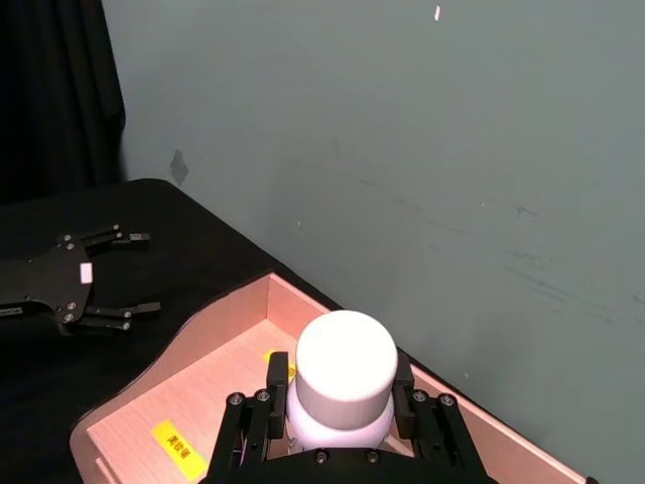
**Question:** how far away is the white cap at (x=346, y=352) from the camera in this shot
Roughly is fine. Write numbers in words.
**Answer:** five inches

**Question:** 0.6 inches of clearance, enough for the white cap at (x=346, y=352)?
**Answer:** no

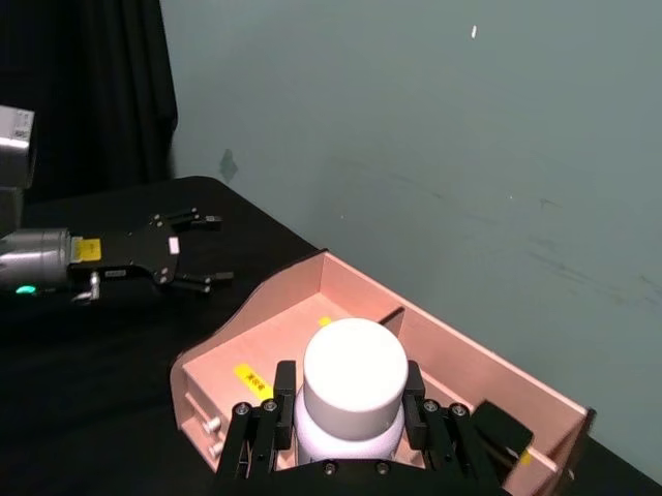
**Question:** how far away is the white cap at (x=355, y=362) from the camera in this shot
Roughly is fine. Write numbers in words.
**Answer:** five inches

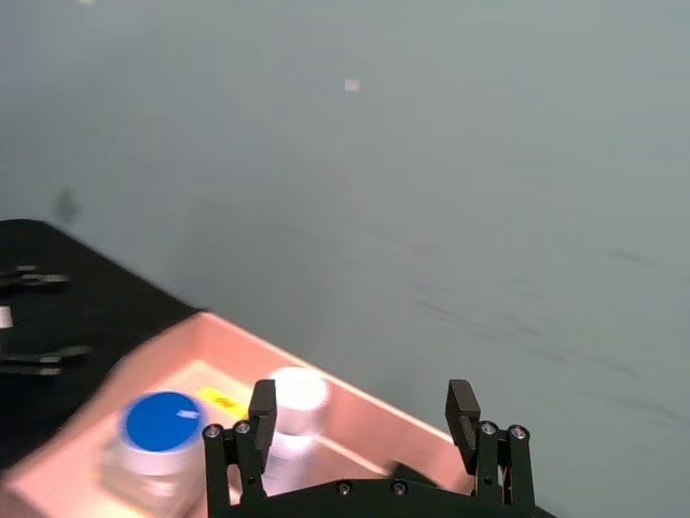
**Question:** how far away is the round blue lid from the camera in this shot
Roughly is fine. Write numbers in words.
**Answer:** eleven inches

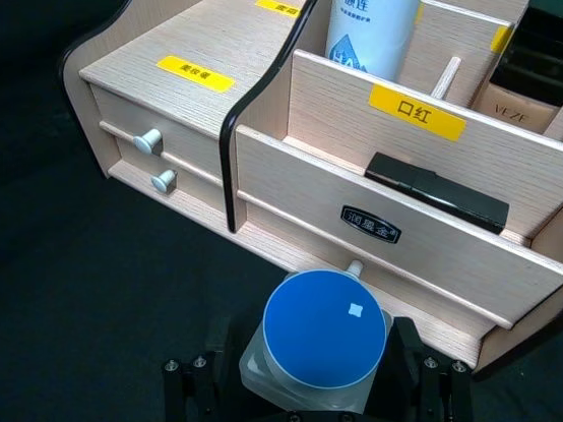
**Question:** how far away is the round blue lid from the camera in this shot
Roughly is fine. Write numbers in words.
**Answer:** seven inches

